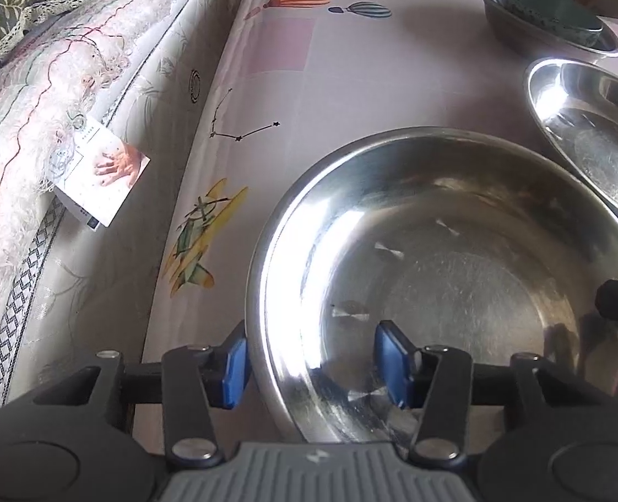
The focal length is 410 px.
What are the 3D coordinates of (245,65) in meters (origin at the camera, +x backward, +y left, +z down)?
(-0.303, 0.052, -0.148)

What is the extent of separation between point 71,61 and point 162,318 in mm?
154

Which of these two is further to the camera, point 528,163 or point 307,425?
point 528,163

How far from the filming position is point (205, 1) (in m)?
0.47

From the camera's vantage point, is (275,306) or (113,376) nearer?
(113,376)

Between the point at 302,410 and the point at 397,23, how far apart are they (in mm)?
351

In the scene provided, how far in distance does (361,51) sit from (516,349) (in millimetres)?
257

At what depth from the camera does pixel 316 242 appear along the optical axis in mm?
173

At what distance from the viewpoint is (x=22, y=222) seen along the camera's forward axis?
0.16 m

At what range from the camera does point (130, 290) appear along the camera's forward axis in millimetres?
315

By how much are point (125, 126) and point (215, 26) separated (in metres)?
0.31

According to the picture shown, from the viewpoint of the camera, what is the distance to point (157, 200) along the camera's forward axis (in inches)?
14.52

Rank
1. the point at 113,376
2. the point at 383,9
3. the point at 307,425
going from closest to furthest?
the point at 113,376 → the point at 307,425 → the point at 383,9

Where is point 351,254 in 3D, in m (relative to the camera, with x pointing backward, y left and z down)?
(-0.180, -0.018, 0.002)

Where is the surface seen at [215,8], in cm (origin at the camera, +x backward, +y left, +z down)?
(-51.6, 14.0, -35.4)

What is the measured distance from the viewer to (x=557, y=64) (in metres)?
0.26

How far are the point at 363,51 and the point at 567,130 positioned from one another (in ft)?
0.58

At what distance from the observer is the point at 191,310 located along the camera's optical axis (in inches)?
7.48

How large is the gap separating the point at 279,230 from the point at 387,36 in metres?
0.26

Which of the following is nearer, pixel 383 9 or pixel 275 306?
pixel 275 306

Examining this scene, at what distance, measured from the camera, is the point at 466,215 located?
0.19m

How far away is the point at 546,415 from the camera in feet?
0.21

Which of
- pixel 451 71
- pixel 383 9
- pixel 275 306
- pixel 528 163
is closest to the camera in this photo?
pixel 275 306
